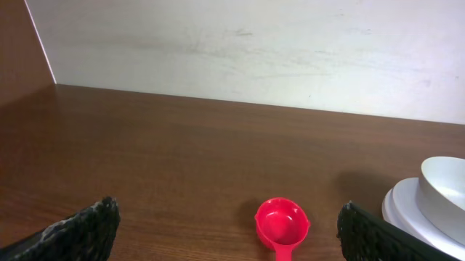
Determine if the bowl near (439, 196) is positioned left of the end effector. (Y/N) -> N
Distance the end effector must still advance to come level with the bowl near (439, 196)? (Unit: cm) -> 11.6cm or so.
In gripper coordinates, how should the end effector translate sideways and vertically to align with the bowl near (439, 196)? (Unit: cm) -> The gripper should go 21.4cm to the right and 9.4cm down.
